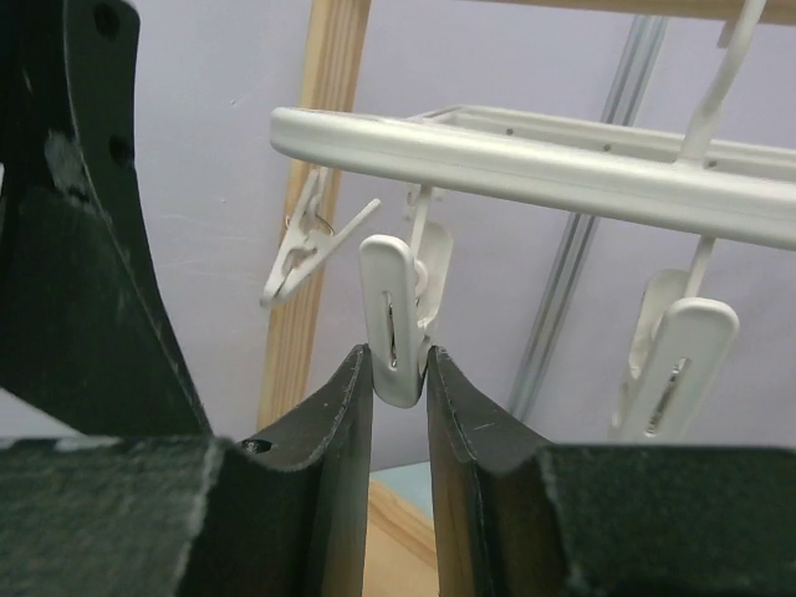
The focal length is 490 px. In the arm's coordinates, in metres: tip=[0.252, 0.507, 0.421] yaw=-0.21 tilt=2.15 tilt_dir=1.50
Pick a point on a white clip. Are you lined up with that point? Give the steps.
White clip: at (404, 274)
Spot straight below the gripper: (399, 356)
Error right in the picture ≈ -0.004 m
Error up in the picture ≈ -0.019 m (as if seen from straight overhead; perspective puts the point's pixel above the landing spot)
Picture right, in the arm's axes = (cos(yaw), sin(yaw)) = (cos(-0.21), sin(-0.21)) = (0.978, -0.208)
Picture up, in the arm's axes = (-sin(yaw), cos(yaw)) = (0.208, 0.978)
Move = error right · picture right + error up · picture up = -0.004 · (0.978, -0.208) + (-0.019) · (0.208, 0.978) = (-0.008, -0.018) m
New position = tip + move = (0.252, 0.507) + (-0.008, -0.018) = (0.244, 0.489) m
Length of the move = √((-0.008)² + (-0.018)²) = 0.01970 m
Lined up (within 0.02 m)? 0.01970 < 0.02, so yes
